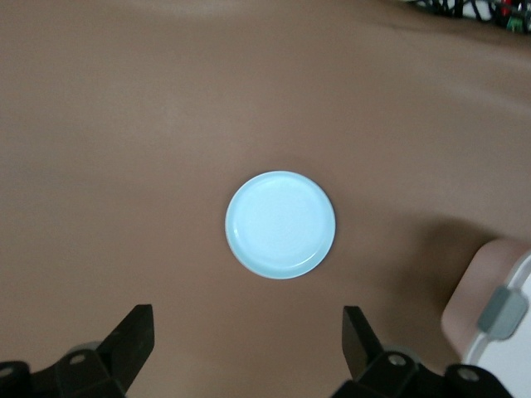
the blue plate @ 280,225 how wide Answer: ~19.0cm
